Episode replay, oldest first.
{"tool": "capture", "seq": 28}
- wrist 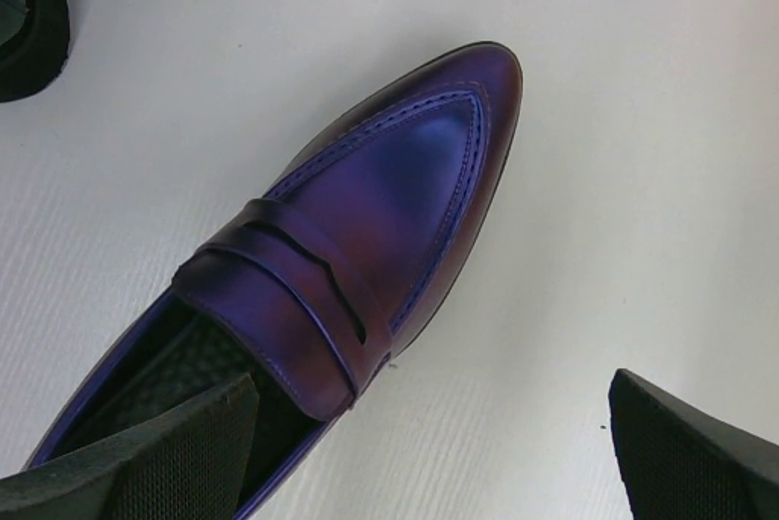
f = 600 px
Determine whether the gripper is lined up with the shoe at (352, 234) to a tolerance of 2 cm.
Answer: No
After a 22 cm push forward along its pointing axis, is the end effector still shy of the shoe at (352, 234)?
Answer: No
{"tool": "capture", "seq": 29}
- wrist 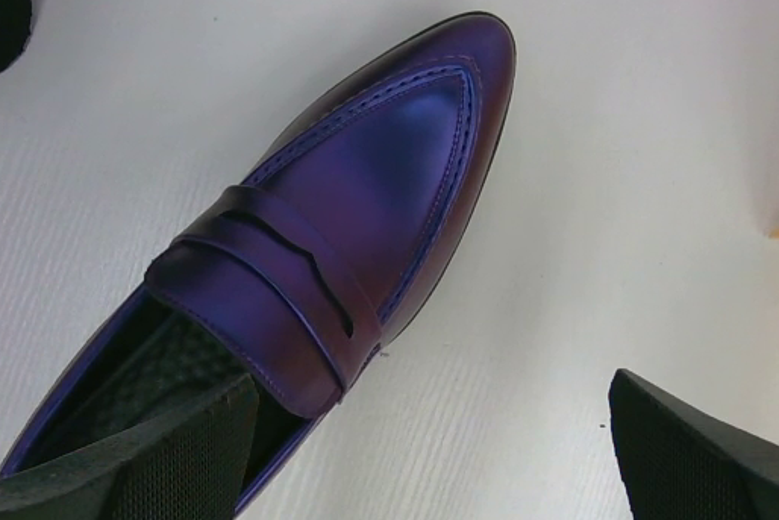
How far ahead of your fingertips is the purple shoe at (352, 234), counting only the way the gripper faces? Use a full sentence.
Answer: The remaining forward travel before the fingers are even with the purple shoe at (352, 234) is 9.0 cm.
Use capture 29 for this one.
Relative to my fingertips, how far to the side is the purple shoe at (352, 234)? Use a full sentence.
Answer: The side offset from the fingertips to the purple shoe at (352, 234) works out to 3.0 cm left.
